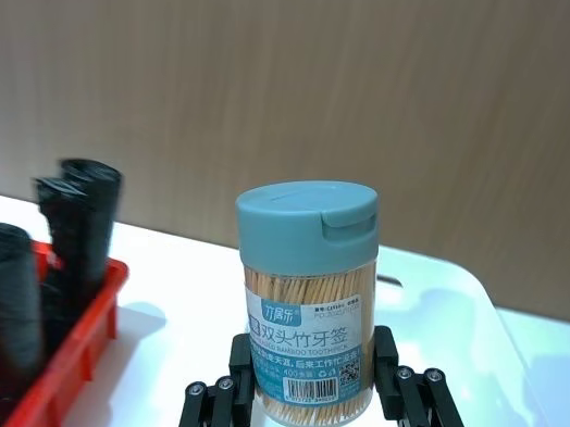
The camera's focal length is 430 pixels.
How far away from the viewer does the white box at (435, 289) sit? I need it in cm.
39.8cm
Which is the far one, the spot at pixel (392, 150) or the spot at pixel (339, 204)?
the spot at pixel (392, 150)
Tell which is farther away: the spot at pixel (299, 366) or the spot at pixel (552, 297).
the spot at pixel (552, 297)
